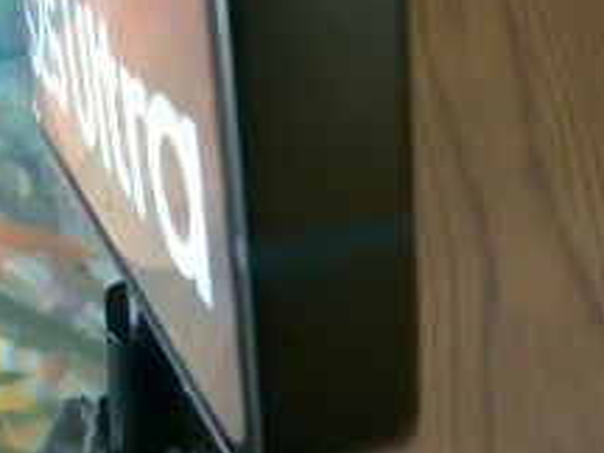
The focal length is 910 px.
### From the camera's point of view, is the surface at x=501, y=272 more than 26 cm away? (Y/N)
Y

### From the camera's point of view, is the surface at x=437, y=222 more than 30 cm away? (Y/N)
Y

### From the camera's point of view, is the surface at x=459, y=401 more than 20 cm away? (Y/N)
Y

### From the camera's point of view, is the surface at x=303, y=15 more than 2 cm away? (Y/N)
Y

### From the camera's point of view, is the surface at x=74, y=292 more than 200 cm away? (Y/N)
N

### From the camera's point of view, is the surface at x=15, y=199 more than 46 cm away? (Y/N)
Y

